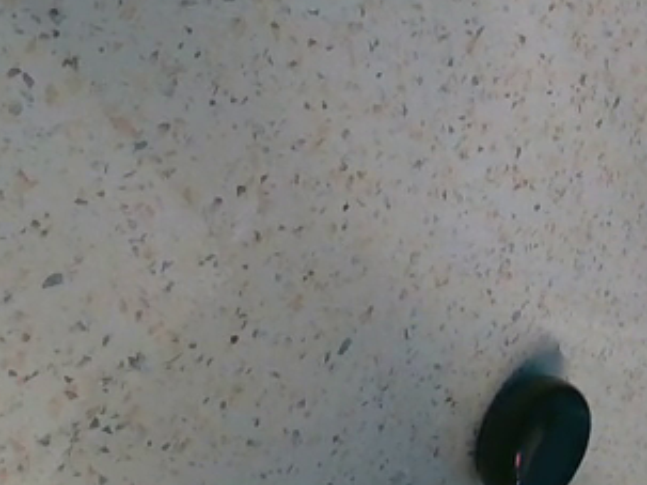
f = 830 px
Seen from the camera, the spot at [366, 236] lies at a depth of 23.0cm.
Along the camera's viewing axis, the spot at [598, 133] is 30.0cm out.
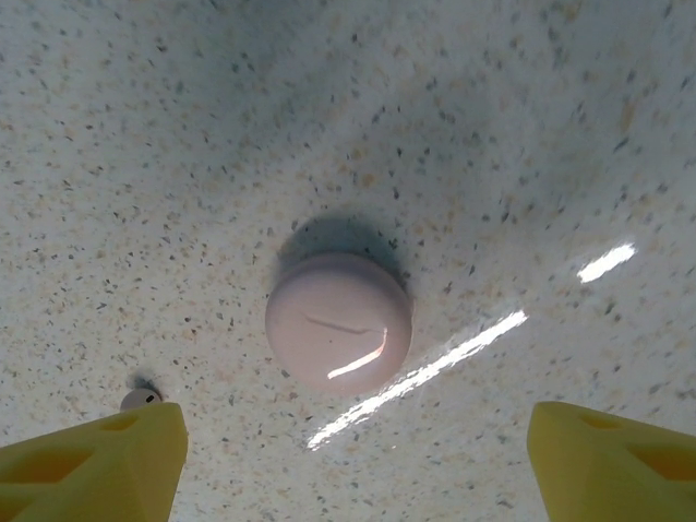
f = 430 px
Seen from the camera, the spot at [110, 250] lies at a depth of 16.5cm.
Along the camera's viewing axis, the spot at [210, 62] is 13.8cm out.
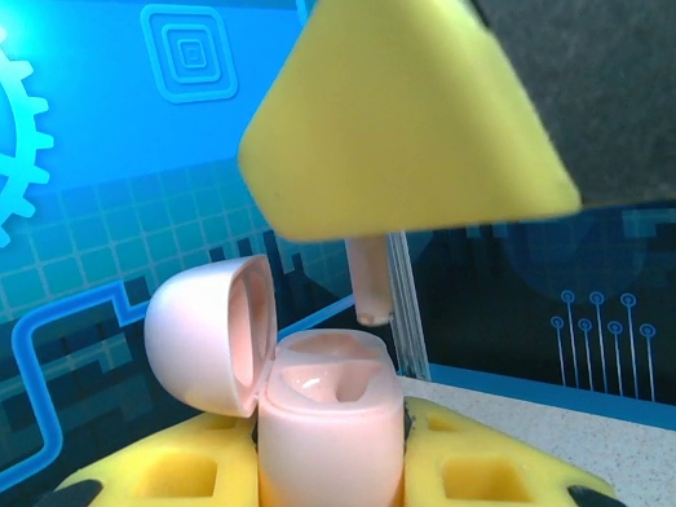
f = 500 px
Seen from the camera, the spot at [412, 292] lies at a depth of 85.7cm.
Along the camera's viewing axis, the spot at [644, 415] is 62.5cm out.
